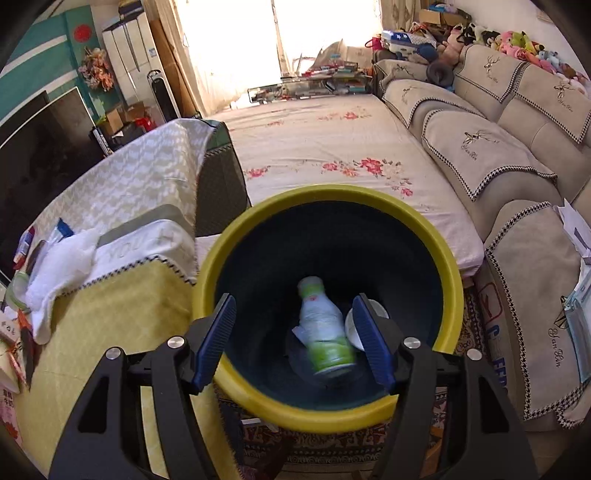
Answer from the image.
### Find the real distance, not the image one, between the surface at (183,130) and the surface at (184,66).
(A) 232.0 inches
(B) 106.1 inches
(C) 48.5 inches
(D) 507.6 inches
(B)

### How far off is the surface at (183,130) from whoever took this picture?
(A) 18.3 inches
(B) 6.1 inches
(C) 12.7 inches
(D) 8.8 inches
(C)

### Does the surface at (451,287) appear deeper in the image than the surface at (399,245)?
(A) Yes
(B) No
(B)

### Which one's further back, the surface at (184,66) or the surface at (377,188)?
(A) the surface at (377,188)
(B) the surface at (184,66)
(B)

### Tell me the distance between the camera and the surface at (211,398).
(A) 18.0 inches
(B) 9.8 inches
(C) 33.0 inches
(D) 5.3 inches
(D)

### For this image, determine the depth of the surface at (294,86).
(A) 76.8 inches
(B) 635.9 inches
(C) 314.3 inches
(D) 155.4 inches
(A)

